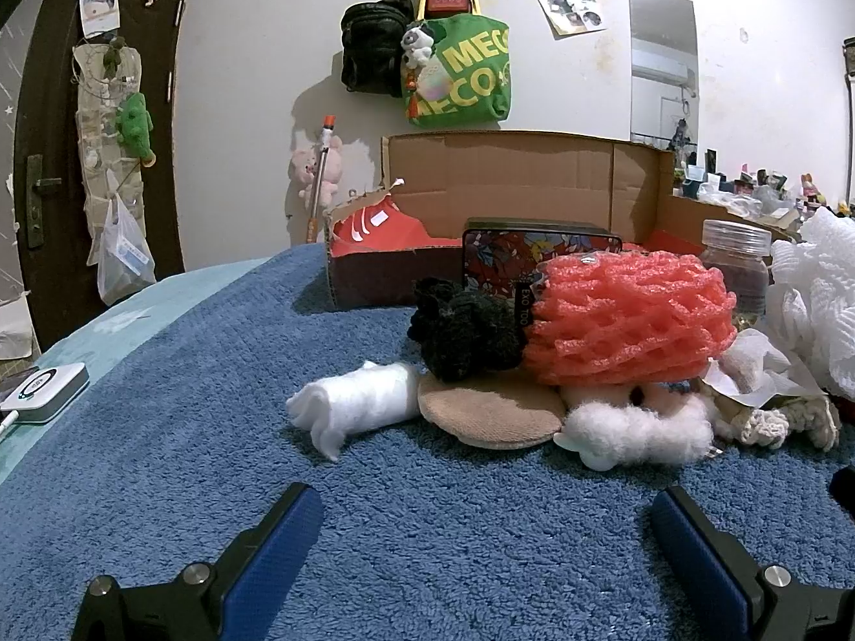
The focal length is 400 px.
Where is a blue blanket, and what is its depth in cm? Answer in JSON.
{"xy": [486, 620], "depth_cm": 7.7}
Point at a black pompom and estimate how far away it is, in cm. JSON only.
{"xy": [464, 332], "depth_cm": 12.7}
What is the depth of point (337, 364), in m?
0.185
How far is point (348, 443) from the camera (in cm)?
13.2
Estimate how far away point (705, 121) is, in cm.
113.1
